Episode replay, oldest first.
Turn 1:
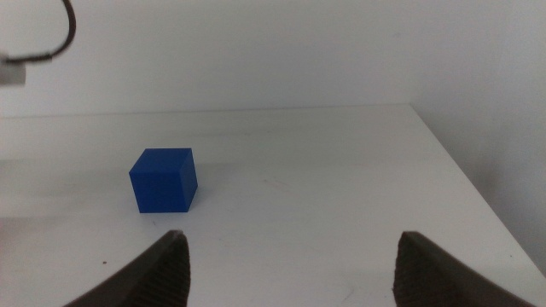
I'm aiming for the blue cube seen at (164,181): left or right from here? Left
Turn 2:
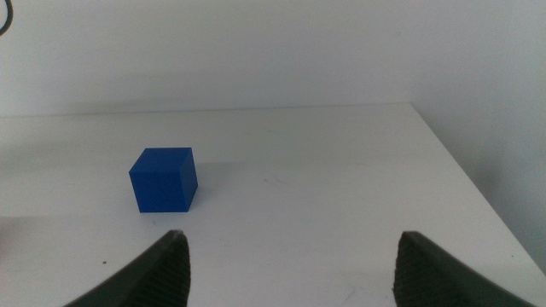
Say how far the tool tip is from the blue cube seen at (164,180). 30 centimetres
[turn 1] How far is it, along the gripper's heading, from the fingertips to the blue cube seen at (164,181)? 26 centimetres
